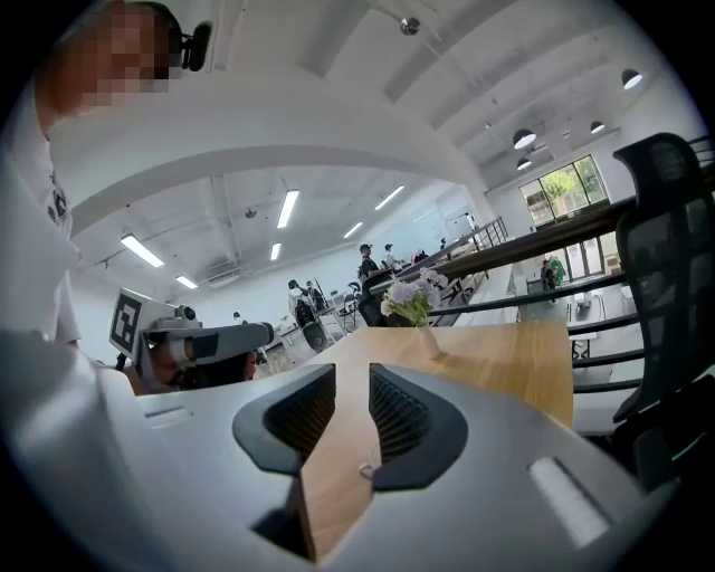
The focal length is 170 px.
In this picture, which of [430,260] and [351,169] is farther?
[351,169]

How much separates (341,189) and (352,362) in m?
4.650

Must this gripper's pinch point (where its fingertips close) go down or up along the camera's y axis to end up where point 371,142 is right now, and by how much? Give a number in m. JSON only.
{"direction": "up", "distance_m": 1.507}

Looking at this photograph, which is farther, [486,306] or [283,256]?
[283,256]

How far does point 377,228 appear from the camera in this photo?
18.810 ft

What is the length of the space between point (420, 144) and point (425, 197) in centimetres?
285.4

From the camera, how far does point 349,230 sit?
5.894 meters

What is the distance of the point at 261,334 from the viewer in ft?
0.496

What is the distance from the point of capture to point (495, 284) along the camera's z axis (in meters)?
2.595

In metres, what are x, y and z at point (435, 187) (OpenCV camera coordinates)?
(2.387, -2.966, 4.503)

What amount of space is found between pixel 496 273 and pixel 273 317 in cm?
659.9

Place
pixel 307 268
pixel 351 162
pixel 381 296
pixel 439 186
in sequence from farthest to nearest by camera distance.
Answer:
pixel 307 268 → pixel 439 186 → pixel 351 162 → pixel 381 296

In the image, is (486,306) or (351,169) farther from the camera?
(351,169)

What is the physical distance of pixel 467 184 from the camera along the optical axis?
11.845 feet

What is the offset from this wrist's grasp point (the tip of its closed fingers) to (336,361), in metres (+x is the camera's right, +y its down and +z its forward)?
(-0.110, 0.390, 0.800)

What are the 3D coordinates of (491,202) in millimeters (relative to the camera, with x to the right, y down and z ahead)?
(5022, -3043, 5007)

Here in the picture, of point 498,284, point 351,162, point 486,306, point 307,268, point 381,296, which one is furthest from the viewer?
point 307,268

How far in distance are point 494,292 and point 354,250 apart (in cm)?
540.7

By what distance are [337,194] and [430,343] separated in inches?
183.79

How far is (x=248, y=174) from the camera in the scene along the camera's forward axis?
2.439 m

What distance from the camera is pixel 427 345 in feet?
1.814

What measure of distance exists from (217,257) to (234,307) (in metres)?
1.753

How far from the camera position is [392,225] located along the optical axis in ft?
18.333

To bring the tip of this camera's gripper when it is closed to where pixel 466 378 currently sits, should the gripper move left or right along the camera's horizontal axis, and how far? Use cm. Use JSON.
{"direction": "right", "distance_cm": 31.0}

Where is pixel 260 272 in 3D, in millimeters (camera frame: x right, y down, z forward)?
(-3409, -410, 5487)

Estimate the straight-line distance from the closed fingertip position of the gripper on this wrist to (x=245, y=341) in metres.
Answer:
0.103

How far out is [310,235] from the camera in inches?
222.49
